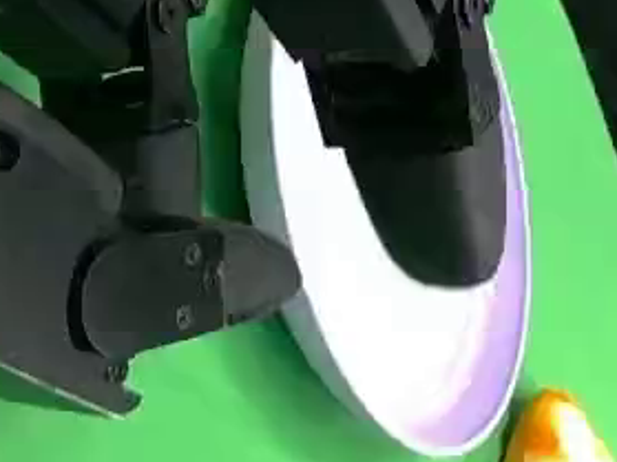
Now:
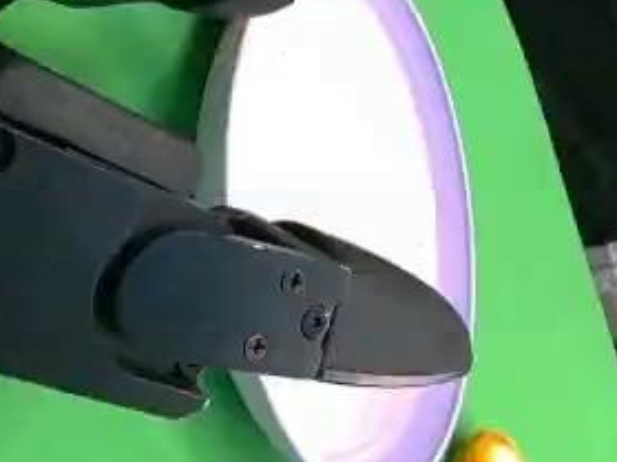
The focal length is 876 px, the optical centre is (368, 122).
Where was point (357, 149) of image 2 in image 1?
hidden
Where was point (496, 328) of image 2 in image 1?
[553, 289]
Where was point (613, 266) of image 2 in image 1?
out of view
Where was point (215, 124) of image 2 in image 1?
[260, 66]
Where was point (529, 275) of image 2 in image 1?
[584, 237]
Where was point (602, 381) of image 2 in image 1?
out of view
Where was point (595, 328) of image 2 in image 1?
out of view
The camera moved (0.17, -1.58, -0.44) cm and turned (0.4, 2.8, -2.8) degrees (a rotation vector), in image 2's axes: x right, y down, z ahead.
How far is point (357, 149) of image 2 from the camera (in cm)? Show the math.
In image 1: hidden, so can't triangulate
Estimated depth ≈ 34.9 cm
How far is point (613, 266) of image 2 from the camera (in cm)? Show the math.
In image 1: out of view, so can't triangulate
Estimated depth ≈ 110.5 cm
